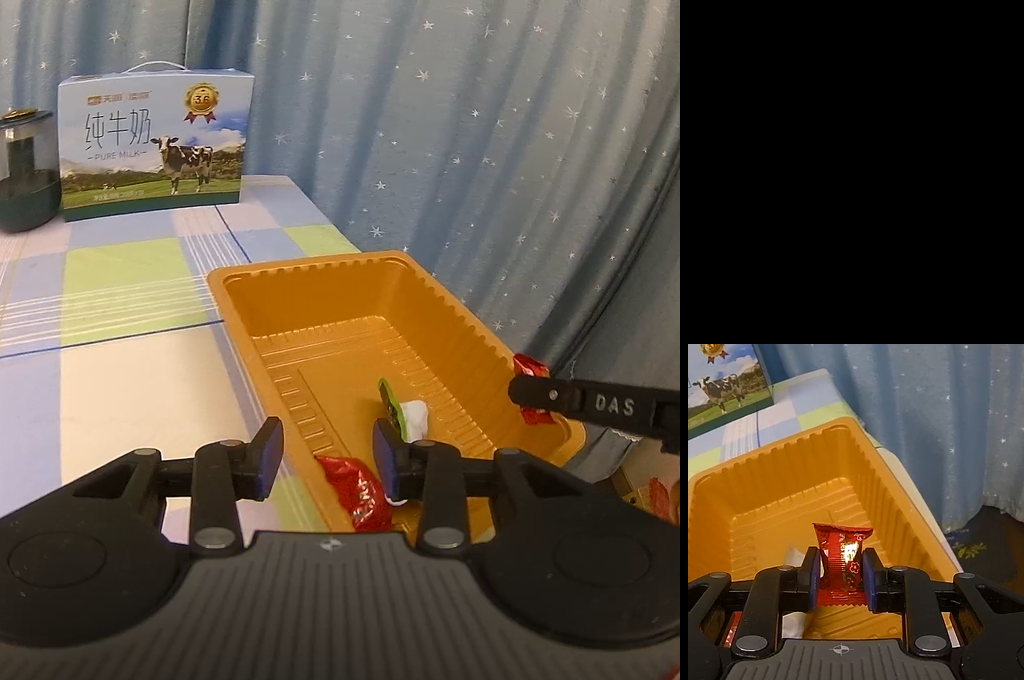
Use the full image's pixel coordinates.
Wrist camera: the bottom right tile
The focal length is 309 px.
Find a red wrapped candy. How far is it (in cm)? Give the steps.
Location: (841, 554)
Edges: (843, 526), (843, 605)
Span in pixels = 605 − 526 = 79 px
Actual span ≈ 3.9 cm
Depth = focal length × actual span ÷ span in pixels = 309 × 3.9 ÷ 79 = 15.3 cm
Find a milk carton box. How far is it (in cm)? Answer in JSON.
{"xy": [698, 391], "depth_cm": 55.8}
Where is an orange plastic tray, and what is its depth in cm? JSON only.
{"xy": [711, 510], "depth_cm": 34.8}
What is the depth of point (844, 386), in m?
0.797
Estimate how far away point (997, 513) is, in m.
1.169
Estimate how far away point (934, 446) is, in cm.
88.9
